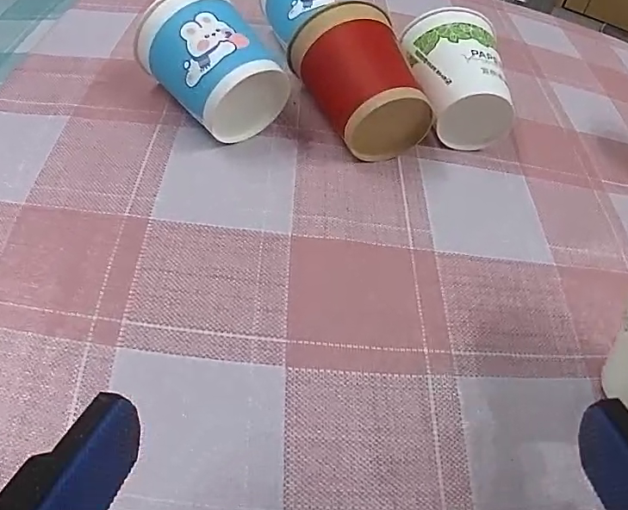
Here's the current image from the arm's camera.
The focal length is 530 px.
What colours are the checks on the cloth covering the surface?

Pinkish red and white

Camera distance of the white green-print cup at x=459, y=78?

about 0.306 meters

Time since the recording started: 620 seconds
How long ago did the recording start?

620 seconds

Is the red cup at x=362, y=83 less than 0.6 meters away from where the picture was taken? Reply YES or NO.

YES

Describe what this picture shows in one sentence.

Several paper cups lie on a checked tablecloth, with dark gripper fingertips visible at the bottom corners.

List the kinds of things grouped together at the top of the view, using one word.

Cups

